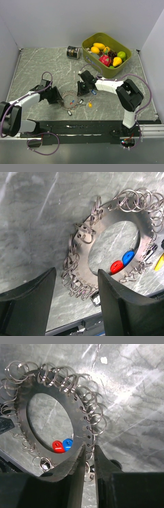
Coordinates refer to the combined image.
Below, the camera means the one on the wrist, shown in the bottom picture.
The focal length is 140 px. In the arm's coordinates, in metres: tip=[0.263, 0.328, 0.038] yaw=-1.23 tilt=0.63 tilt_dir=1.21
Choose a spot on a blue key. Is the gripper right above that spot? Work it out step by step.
Blue key: at (67, 444)
Going straight down, the gripper lands at: (99, 437)
Error right in the image ≈ -0.047 m
Error up in the image ≈ -0.022 m
Image right, in the arm's axes = (cos(yaw), sin(yaw)) = (cos(-1.23), sin(-1.23)) = (0.334, -0.942)
Image up, in the arm's axes = (-sin(yaw), cos(yaw)) = (0.942, 0.334)
Move = error right × image right + error up × image up = -0.047 × (0.334, -0.942) + (-0.022) × (0.942, 0.334) = (-0.036, 0.037) m
New position = tip + move = (0.263, 0.328) + (-0.036, 0.037) = (0.227, 0.365) m
Distance to move = √((-0.036)² + 0.037²) = 0.052 m
Lined up (within 0.02 m)? 0.052 ≥ 0.02, so no
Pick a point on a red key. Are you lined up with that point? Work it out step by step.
Red key: at (58, 447)
Going straight down, the gripper lands at: (99, 437)
Error right in the image ≈ -0.065 m
Error up in the image ≈ -0.032 m
Image right, in the arm's axes = (cos(yaw), sin(yaw)) = (cos(-1.23), sin(-1.23)) = (0.334, -0.942)
Image up, in the arm's axes = (-sin(yaw), cos(yaw)) = (0.942, 0.334)
Move = error right × image right + error up × image up = -0.065 × (0.334, -0.942) + (-0.032) × (0.942, 0.334) = (-0.052, 0.051) m
New position = tip + move = (0.263, 0.328) + (-0.052, 0.051) = (0.211, 0.379) m
Distance to move = √((-0.052)² + 0.051²) = 0.073 m
Lined up (within 0.02 m)? 0.073 ≥ 0.02, so no
